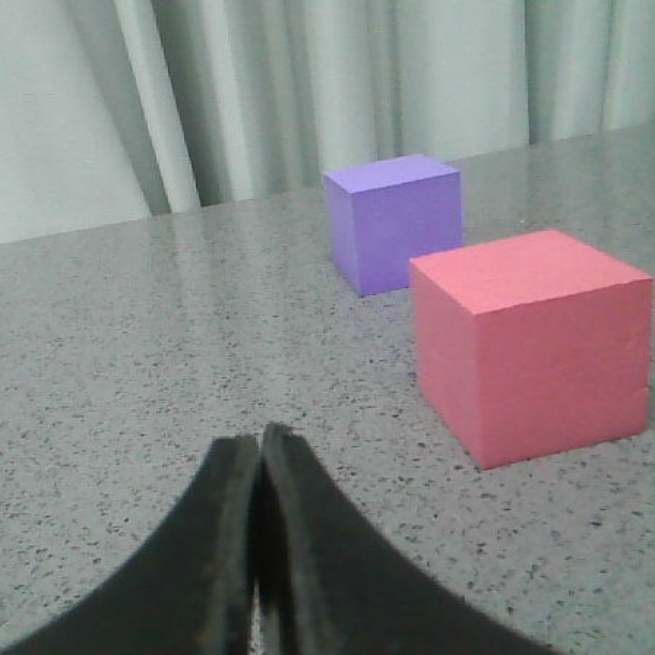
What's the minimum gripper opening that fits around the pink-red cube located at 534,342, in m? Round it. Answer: 0.08 metres
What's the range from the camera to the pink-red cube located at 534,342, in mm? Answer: 227 millimetres
